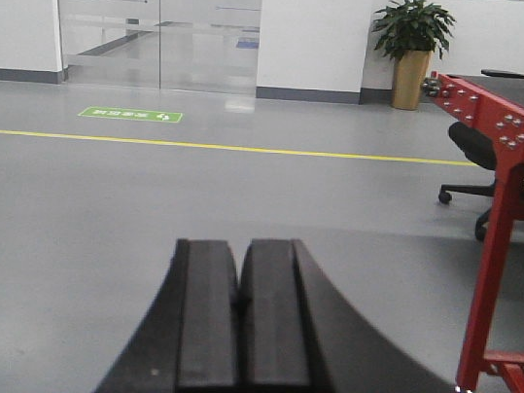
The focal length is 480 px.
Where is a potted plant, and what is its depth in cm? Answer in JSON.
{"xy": [415, 25], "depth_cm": 387.2}
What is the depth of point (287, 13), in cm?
415.7
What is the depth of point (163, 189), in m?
2.378
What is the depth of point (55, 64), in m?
4.374
